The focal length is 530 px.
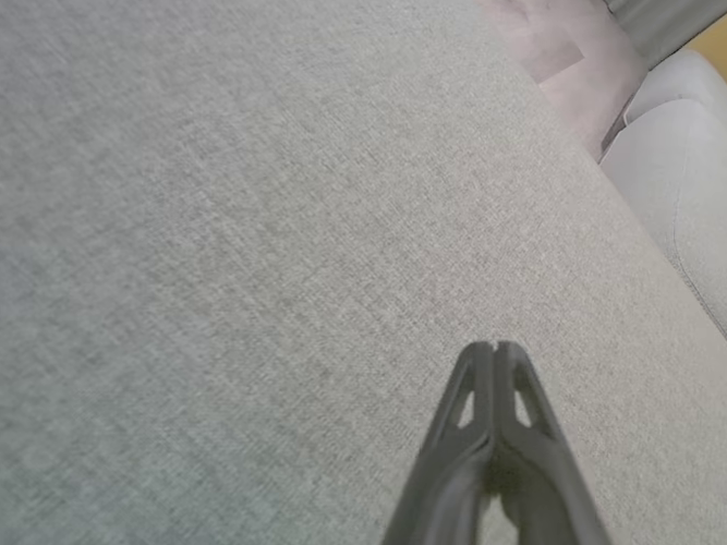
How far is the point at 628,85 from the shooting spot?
241.2cm

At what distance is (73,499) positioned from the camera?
11.2 cm

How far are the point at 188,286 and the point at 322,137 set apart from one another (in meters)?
0.076

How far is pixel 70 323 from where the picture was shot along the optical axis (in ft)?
0.413

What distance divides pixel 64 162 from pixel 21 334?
0.043m

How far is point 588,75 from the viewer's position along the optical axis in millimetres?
2000

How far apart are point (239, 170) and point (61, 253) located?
0.052 meters

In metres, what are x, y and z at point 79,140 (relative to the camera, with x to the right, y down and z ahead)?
(-0.066, -0.031, 0.147)

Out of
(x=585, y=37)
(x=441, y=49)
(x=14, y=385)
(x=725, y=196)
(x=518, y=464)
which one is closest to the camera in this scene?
(x=518, y=464)

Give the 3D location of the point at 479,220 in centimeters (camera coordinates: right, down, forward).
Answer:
(4.8, -2.2, 21.9)

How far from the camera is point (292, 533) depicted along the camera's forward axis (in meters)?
0.125

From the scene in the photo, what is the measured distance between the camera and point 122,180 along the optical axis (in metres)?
0.147

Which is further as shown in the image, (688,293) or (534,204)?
(688,293)

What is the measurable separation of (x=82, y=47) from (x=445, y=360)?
0.429 ft

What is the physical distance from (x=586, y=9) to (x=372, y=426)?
3016 mm

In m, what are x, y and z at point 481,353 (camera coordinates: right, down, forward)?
(0.021, 0.015, 0.095)

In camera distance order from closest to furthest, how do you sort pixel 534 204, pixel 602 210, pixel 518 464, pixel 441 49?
pixel 518 464, pixel 534 204, pixel 441 49, pixel 602 210

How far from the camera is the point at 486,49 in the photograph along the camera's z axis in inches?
13.34

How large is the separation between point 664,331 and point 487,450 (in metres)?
0.260

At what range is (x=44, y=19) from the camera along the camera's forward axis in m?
0.159

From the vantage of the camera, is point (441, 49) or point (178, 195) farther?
point (441, 49)

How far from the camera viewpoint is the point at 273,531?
0.406 ft

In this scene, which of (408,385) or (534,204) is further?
(534,204)
